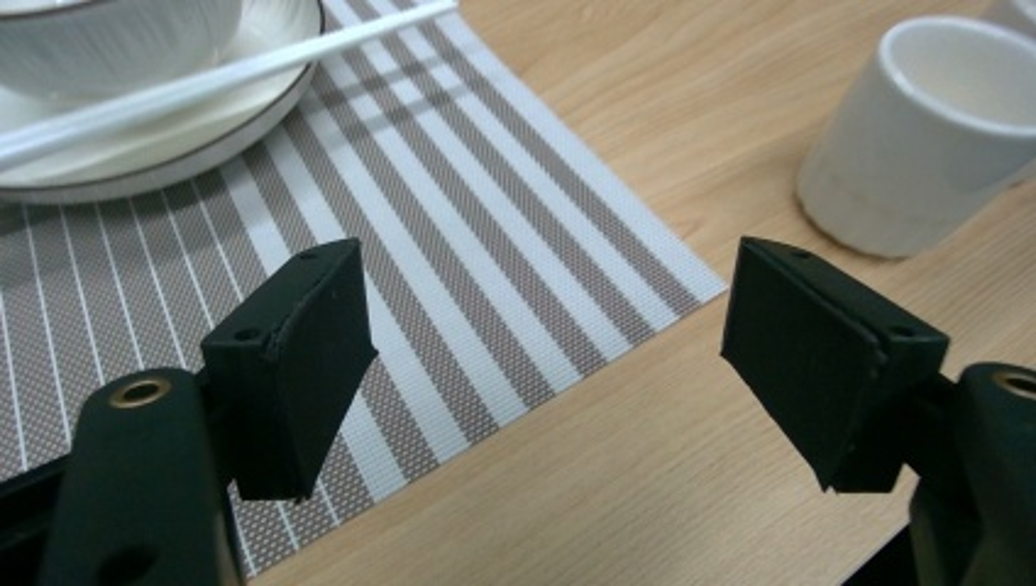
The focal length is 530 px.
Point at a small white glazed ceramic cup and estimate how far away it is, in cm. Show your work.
Location: (927, 145)
Opposite edges: (850, 87), (1005, 185)
Size in the image = √((1005 − 850)² + (185 − 87)²) = 183 px
Real size ≈ 5.9 cm
Distance = focal length × real size / size in the image = 530 × 5.9 / 183 = 17.1 cm
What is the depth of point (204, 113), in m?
0.234
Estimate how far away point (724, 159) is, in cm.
24.8
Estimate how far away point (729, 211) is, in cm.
23.1
